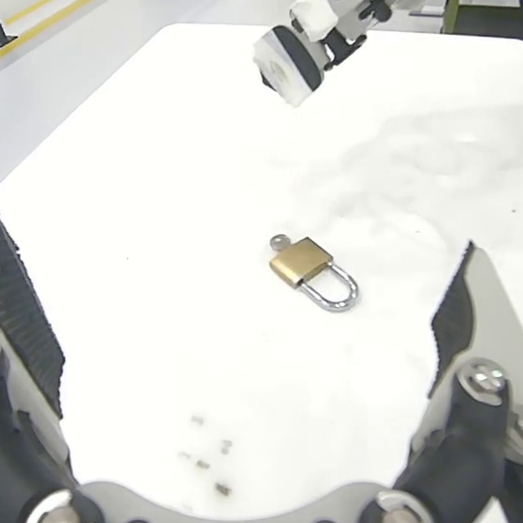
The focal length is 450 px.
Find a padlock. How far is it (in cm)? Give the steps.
Pixel: (297, 262)
Endpoints: (299, 289), (328, 252)
Size in pixels = √((328 - 299)² + (289 - 252)²) = 47 px
True size ≈ 4.0 cm
Depth = focal length · true size / size in pixels = 450 · 4.0 / 47 = 38.3 cm
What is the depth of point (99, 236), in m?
0.43
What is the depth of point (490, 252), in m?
0.38
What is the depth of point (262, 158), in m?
0.50
